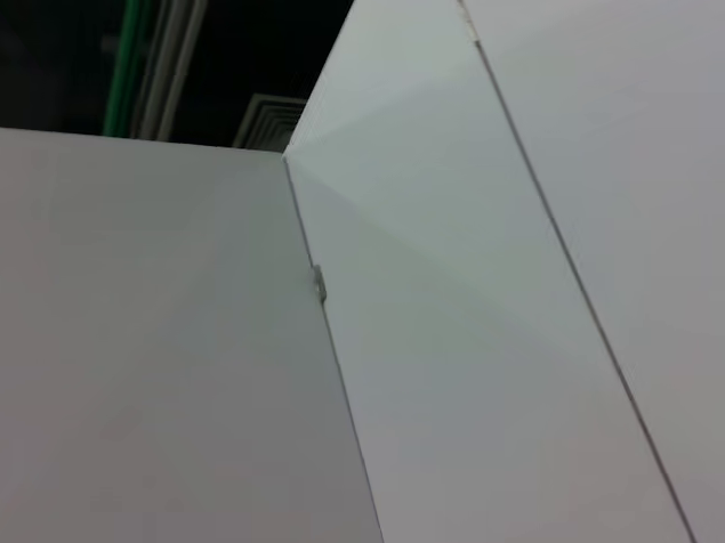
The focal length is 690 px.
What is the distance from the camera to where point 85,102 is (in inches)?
102.33

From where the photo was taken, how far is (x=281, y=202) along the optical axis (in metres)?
0.902

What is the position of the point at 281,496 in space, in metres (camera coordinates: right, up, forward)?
(-0.080, -0.222, 0.684)

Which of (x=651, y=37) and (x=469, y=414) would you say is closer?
(x=651, y=37)

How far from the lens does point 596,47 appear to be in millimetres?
458

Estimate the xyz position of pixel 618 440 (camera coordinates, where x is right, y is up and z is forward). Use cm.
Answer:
(16.5, -10.9, 44.7)

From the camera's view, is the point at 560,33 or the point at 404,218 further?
the point at 404,218

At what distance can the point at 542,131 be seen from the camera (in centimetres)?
50.2

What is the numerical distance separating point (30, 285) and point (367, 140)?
37.0 cm

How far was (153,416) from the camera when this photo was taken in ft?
2.215

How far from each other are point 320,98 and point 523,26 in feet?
1.188

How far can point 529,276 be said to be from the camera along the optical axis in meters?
0.517

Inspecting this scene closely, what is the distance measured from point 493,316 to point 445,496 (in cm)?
17.8

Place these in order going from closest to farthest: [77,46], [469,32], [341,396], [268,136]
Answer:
[469,32] → [341,396] → [77,46] → [268,136]

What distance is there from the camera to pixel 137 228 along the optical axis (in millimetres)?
788

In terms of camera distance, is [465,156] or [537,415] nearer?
[537,415]

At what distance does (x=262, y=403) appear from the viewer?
0.731m

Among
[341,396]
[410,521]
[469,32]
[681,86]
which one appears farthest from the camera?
[341,396]

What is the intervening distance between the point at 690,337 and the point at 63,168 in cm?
67.3

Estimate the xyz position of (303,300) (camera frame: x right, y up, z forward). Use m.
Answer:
(-0.071, -0.035, 0.831)

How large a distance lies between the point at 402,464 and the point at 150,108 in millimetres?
2196

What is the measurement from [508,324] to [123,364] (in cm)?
38.6

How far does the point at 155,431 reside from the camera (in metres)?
0.667
